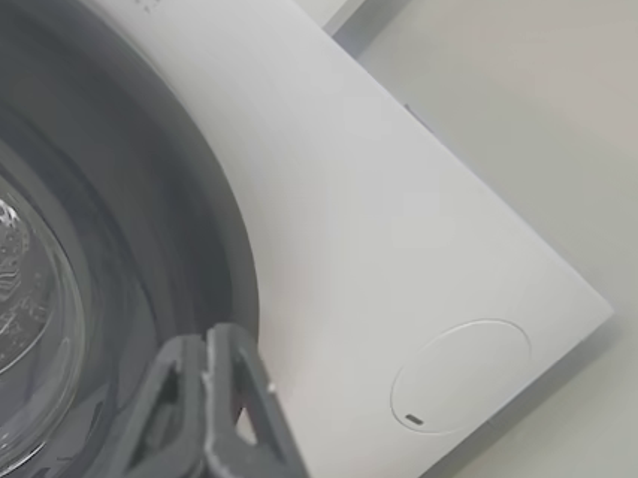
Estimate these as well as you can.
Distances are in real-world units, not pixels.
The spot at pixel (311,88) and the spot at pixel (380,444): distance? I get 0.261 m.
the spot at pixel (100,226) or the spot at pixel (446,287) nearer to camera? I'd say the spot at pixel (100,226).
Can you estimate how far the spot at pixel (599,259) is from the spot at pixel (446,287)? Somewhere around 0.197 m.
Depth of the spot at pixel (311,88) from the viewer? I'd estimate 0.371 m.
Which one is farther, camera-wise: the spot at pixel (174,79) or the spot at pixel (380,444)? That would be the spot at pixel (380,444).
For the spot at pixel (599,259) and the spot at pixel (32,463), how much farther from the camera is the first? It's 0.150 m deeper.
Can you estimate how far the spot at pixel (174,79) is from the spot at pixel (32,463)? roughly 0.275 m
